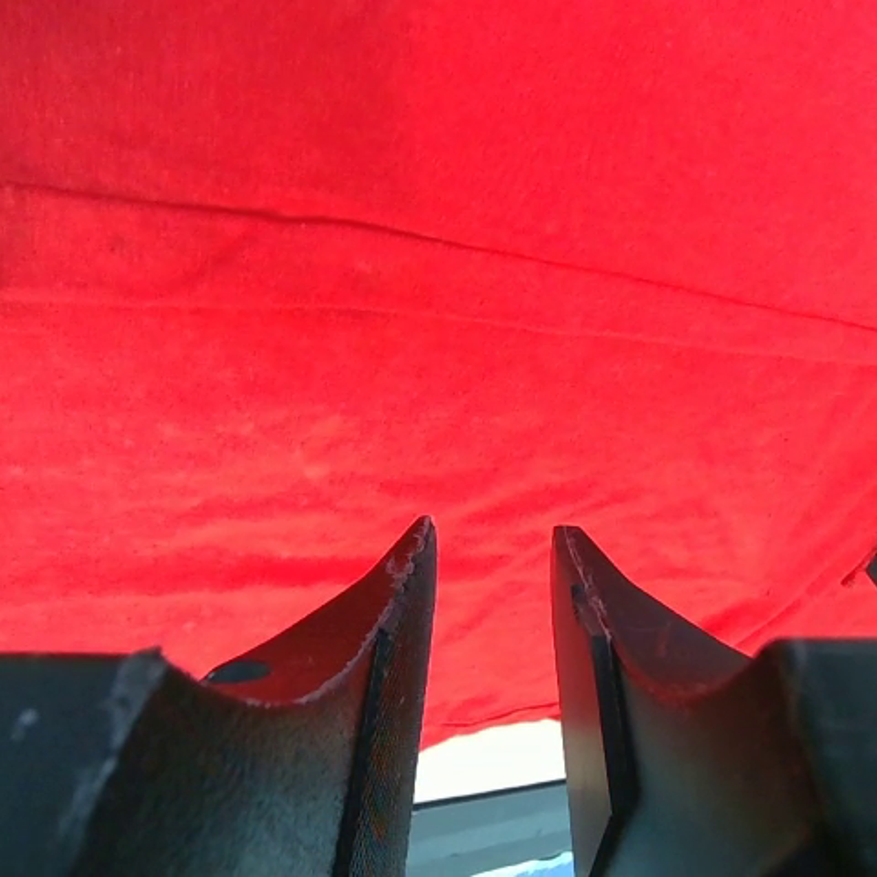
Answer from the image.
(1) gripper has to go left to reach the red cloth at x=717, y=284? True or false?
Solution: False.
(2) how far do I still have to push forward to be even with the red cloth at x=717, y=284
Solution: Looks like 74 millimeters.
